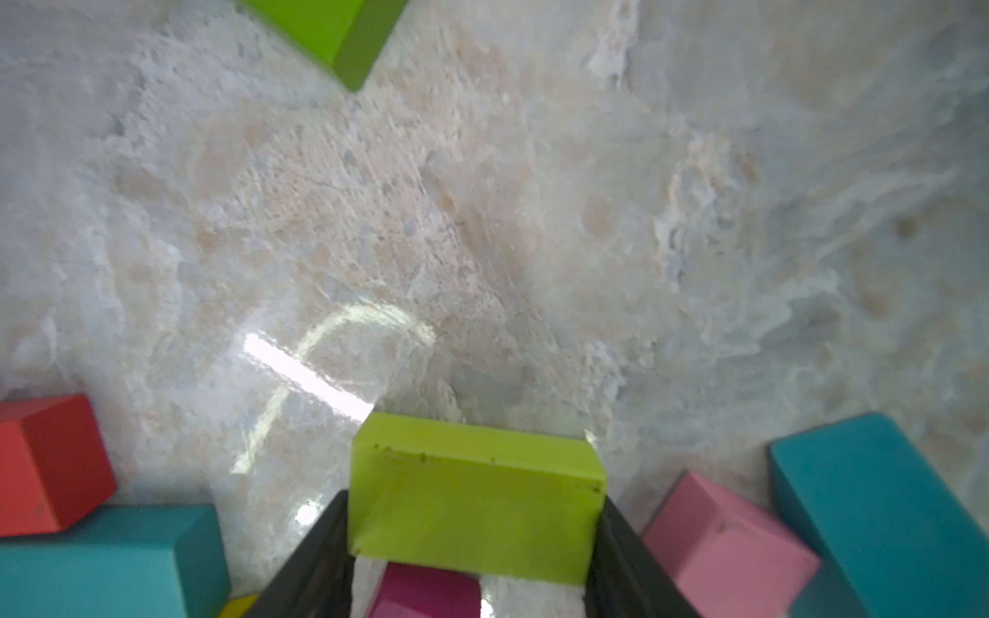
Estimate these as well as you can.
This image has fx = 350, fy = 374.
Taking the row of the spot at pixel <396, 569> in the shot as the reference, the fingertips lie above it.
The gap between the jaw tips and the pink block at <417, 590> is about 2.4 centimeters.
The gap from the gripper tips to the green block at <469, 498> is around 1.7 centimeters.
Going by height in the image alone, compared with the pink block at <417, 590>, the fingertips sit higher.
